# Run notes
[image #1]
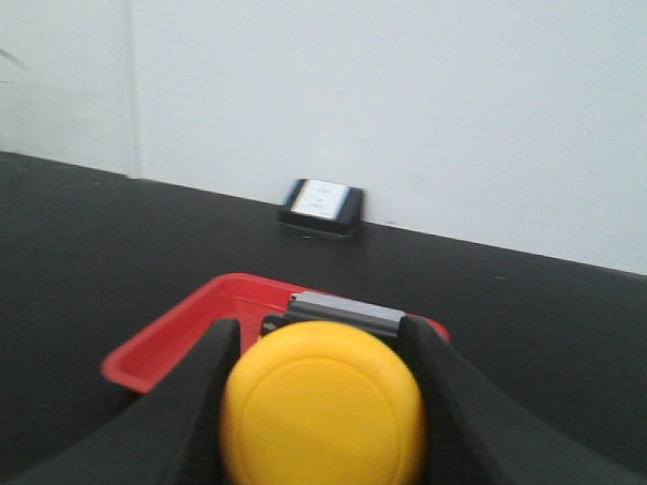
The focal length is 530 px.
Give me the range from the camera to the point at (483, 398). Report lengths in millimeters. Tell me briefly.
I'd say 85 millimeters.

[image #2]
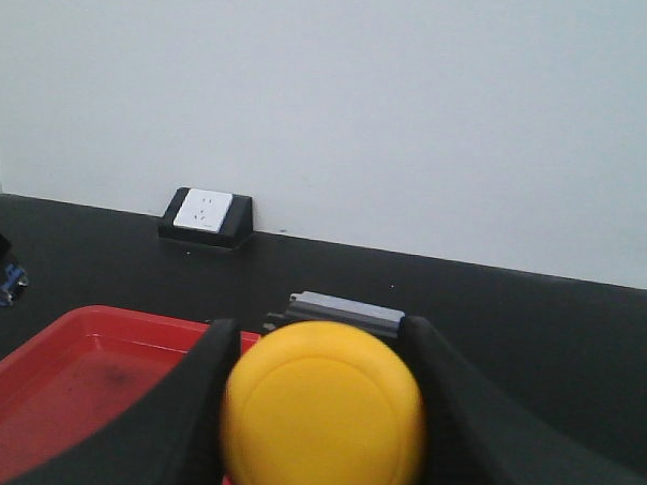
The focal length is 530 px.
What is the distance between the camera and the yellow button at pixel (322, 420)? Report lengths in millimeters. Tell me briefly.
I'd say 95 millimeters.

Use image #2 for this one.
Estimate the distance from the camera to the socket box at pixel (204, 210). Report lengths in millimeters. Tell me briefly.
I'd say 944 millimeters.

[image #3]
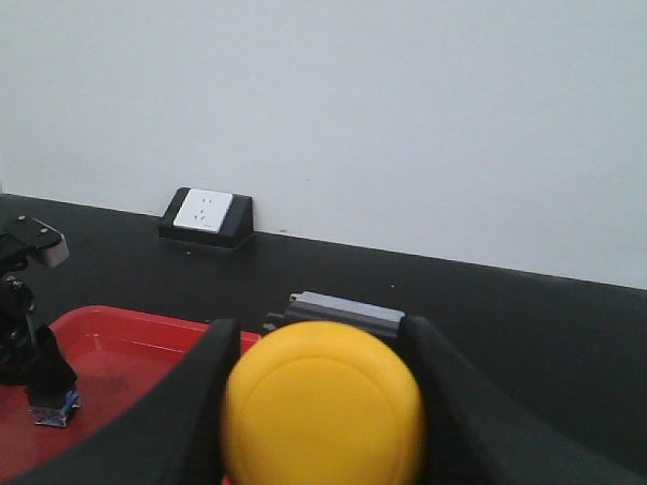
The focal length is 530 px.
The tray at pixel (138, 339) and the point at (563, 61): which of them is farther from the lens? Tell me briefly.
The point at (563, 61), by depth.

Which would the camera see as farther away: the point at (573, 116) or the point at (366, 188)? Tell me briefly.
The point at (366, 188) is further.

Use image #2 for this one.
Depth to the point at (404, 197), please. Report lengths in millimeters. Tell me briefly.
897 millimeters, roughly.

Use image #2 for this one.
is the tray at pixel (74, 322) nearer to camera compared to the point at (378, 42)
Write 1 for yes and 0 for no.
1

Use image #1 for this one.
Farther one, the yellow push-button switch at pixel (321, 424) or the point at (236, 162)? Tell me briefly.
The point at (236, 162), by depth.

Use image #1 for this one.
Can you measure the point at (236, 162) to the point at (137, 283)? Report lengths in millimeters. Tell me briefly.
About 428 millimeters.

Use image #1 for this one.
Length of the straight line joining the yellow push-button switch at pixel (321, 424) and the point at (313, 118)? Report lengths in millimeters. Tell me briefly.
Just about 976 millimeters.

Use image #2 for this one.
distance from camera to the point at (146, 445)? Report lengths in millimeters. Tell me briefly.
It's about 71 millimeters away.

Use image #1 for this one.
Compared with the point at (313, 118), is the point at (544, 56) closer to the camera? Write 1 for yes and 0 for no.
1

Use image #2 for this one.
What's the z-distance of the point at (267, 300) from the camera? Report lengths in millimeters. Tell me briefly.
Looks like 765 millimeters.

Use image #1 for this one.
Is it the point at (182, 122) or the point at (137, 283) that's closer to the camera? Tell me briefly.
The point at (137, 283) is closer to the camera.

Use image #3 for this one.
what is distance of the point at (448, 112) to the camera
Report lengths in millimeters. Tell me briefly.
Depth: 821 millimeters.

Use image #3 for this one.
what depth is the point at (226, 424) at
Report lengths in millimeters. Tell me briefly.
97 millimeters from the camera.

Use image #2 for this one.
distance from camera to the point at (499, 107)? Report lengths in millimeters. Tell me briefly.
Maybe 800 millimeters.

